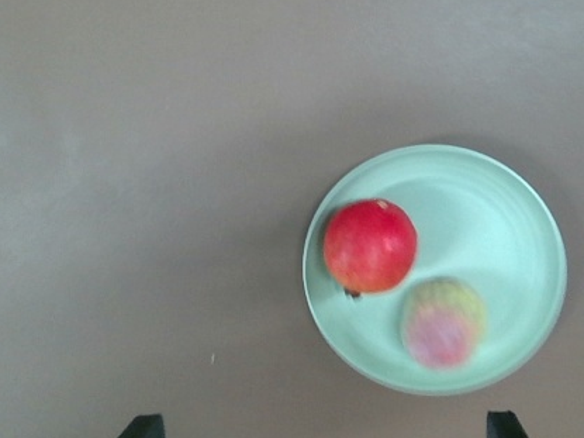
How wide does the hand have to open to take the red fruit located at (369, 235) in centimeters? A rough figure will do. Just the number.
7
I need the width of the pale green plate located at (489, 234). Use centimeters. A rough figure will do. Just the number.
23
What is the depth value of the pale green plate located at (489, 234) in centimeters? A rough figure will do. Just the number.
48
